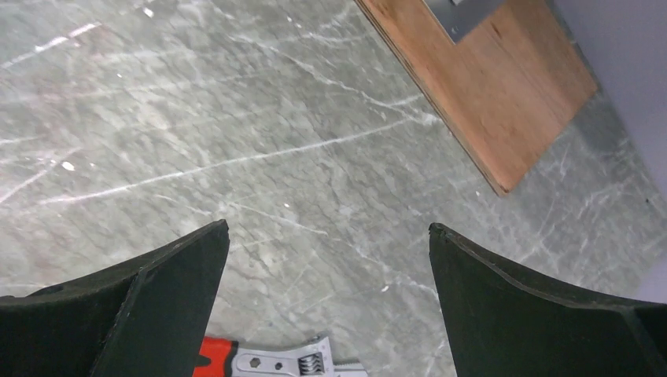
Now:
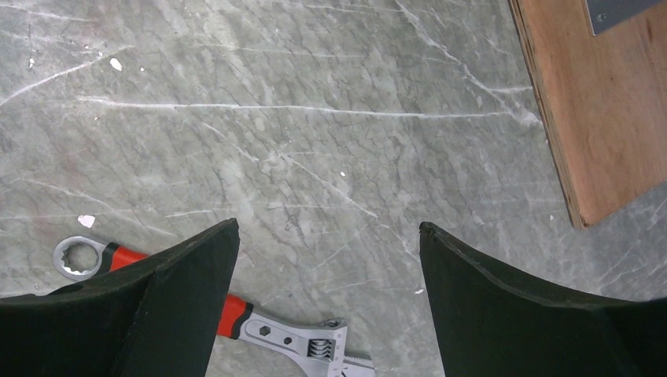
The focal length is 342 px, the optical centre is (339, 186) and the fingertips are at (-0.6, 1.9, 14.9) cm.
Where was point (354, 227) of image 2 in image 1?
[310, 247]
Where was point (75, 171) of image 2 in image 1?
[49, 266]
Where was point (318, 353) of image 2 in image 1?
[309, 370]
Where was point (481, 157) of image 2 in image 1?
[400, 160]
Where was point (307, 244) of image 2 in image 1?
[273, 274]
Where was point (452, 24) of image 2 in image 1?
[341, 64]
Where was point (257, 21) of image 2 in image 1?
[181, 102]
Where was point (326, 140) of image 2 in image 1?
[264, 181]
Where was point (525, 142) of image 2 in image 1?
[433, 138]
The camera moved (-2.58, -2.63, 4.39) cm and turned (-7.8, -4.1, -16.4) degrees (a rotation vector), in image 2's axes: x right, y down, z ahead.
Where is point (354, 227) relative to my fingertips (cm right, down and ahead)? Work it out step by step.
Match in image 1: (310, 247)
Lens distortion: small
Corrected for the turn = (310, 247) rotated by (7.8, 4.1, 16.4) degrees = (325, 193)
Parallax in y = 193 - 227 = -34 px
Pixels from centre = 193 - 186 = 7 px
Depth = (focal length · move down - pixels from centre · move ahead) / parallax = (342 · (-2.63) - 7 · 4.39) / (-34) = (-899.46 - 30.73) / (-34) = -930.19 / (-34) = 27.4 cm
Right of the camera = (x - centre x) · depth / focal length = (354 - 339) · 27.4 / 342 = 1.2 cm
Down from the camera = (y - centre y) · depth / focal length = (227 - 186) · 27.4 / 342 = 3.3 cm
From the fingertips = (right, down, depth) - fingertips = (1.2, 3.3, 27.4) - (-0.6, 1.9, 14.9) = (1.8, 1.4, 12.5) cm
Is that point where the fingertips would close? no
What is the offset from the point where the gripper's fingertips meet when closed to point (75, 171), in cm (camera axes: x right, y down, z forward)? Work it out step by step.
Match in image 1: (49, 266)
Lens distortion: small
Corrected for the turn = (49, 266) rotated by (7.8, 4.1, 16.4) degrees = (87, 140)
Parallax in y = 140 - 171 = -31 px
Pixels from centre = 140 - 186 = -46 px
Depth = (focal length · move down - pixels from centre · move ahead) / parallax = (342 · (-2.63) - (-46) · 4.39) / (-31) = (-899.46 - (-201.94)) / (-31) = -697.52 / (-31) = 22.5 cm
Right of the camera ≈ -17.6 cm
Down from the camera ≈ -1.0 cm
From the fingertips = (right, down, depth) - fingertips = (-17.6, -1.0, 22.5) - (-0.6, 1.9, 14.9) = (-17.0, -2.9, 7.6) cm
Is that point where the fingertips would close? no
